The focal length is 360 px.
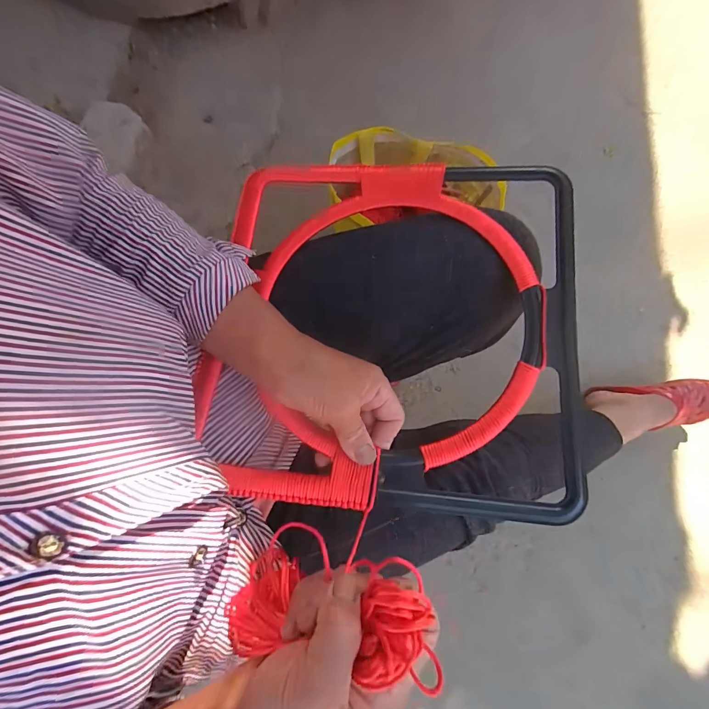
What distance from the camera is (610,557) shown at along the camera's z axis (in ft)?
2.281

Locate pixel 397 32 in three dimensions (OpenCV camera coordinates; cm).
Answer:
(13.8, -102.5, 115.4)

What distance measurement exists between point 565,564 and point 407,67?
1.541 metres

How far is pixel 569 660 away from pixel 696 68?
73.98 inches

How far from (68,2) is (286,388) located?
1.407 meters

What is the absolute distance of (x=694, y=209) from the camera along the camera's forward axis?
82.1 centimetres

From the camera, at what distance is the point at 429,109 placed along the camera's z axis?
1356mm

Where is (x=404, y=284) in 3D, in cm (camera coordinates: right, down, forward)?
(4.8, -6.8, 34.9)

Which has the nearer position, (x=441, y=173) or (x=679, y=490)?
(x=441, y=173)

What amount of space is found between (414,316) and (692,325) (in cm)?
78.7

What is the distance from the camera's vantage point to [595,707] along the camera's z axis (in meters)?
0.625

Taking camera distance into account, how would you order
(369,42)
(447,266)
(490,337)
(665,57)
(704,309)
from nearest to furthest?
(447,266), (490,337), (704,309), (369,42), (665,57)

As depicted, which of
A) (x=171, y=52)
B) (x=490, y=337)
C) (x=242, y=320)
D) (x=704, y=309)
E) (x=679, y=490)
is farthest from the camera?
(x=171, y=52)

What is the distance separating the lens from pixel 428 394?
0.757m

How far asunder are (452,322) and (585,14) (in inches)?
56.95

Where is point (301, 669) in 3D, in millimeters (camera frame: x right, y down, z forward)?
(-28, 164, 188)

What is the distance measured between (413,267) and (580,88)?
140.8cm

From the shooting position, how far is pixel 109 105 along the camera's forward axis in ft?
2.668

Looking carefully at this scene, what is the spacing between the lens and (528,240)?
1.169 ft

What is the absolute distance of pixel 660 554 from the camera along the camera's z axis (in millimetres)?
682

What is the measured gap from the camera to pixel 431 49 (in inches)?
50.26

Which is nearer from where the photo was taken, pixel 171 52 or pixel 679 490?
pixel 679 490

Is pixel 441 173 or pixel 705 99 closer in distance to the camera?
pixel 441 173
